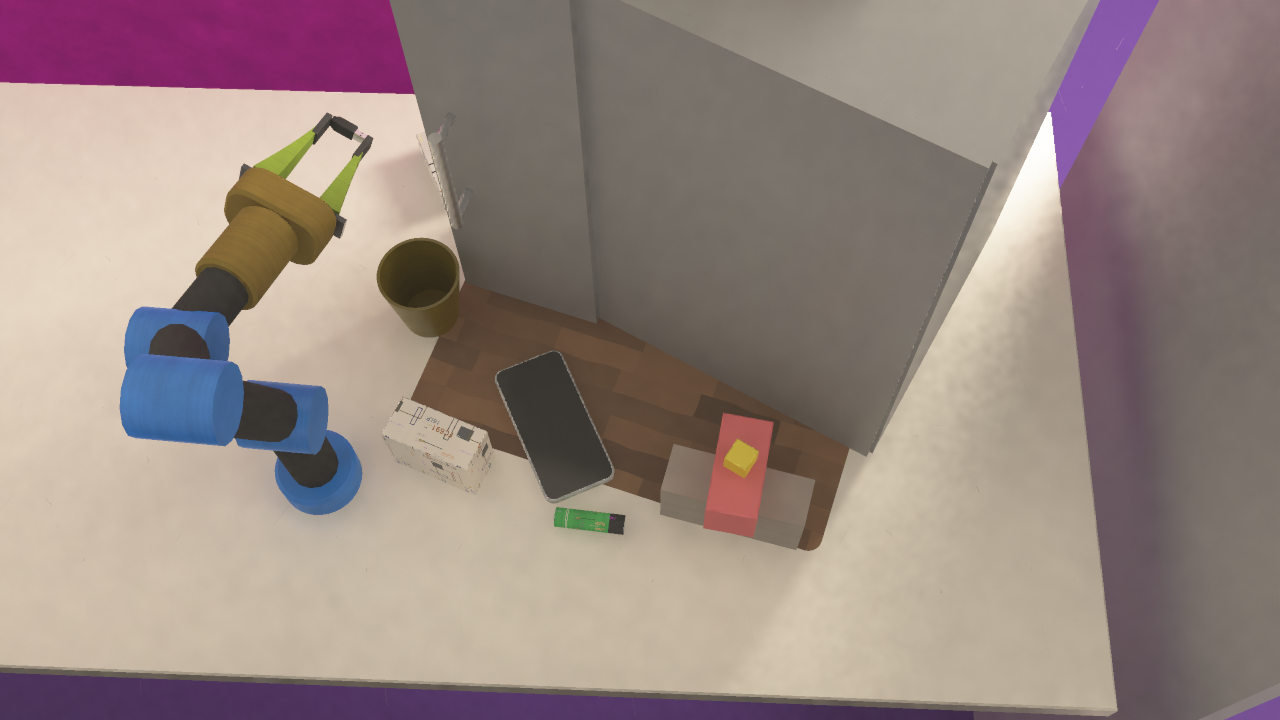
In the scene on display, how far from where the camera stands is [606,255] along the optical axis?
1179mm

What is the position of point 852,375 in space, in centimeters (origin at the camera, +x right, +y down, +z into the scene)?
(18.2, 1.3, 111.8)

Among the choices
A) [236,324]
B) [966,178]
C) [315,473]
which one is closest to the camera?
[966,178]

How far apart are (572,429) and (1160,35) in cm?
68.0

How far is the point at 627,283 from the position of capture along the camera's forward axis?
1.205 metres

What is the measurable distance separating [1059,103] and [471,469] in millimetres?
1594

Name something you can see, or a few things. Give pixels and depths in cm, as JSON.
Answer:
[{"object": "battery", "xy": [589, 520], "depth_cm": 120.0}, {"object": "box", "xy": [439, 445], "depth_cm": 117.7}]

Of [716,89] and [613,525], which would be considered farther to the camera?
[613,525]

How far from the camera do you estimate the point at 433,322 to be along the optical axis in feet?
4.132

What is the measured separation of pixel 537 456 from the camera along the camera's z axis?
1237 mm

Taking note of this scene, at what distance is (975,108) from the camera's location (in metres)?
0.813

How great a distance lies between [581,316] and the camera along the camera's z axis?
51.16 inches

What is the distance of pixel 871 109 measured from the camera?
812mm

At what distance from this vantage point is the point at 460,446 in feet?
3.859

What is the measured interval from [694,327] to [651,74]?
351 millimetres

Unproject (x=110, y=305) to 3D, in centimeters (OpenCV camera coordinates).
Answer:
(-53.5, -5.5, 131.8)

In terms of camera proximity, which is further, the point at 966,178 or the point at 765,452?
the point at 765,452

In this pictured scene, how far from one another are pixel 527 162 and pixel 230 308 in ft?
0.886
